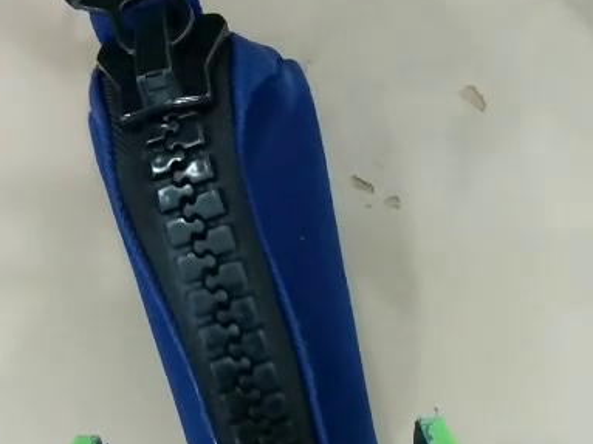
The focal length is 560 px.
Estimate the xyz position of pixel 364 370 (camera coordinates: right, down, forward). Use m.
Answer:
(0.029, 0.062, 0.228)

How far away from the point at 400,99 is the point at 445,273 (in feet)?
0.238

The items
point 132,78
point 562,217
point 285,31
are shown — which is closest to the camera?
point 132,78

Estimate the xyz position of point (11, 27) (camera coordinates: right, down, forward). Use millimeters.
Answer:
(-109, -79, 190)

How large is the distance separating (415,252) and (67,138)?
5.69 inches

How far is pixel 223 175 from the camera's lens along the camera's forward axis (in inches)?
4.72

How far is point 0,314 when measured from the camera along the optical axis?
20.6cm

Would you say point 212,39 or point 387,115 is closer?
point 212,39

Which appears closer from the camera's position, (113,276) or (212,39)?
(212,39)

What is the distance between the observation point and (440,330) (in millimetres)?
230

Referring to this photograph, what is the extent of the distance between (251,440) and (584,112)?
0.654 ft

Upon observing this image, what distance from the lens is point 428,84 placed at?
0.706ft

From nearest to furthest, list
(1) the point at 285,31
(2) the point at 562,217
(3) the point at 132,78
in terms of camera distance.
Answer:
(3) the point at 132,78 < (1) the point at 285,31 < (2) the point at 562,217

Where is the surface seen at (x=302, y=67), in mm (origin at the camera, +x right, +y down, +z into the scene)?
(3, -59, 208)

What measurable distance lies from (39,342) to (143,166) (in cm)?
12.9

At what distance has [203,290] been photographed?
119 mm

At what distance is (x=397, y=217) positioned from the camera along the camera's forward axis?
0.221m

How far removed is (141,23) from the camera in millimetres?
129

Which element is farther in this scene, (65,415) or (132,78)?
(65,415)

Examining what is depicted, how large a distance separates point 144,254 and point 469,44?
6.35 inches

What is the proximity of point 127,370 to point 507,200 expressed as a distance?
173 millimetres

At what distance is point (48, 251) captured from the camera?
0.672 feet

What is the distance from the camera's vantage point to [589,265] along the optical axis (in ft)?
0.774
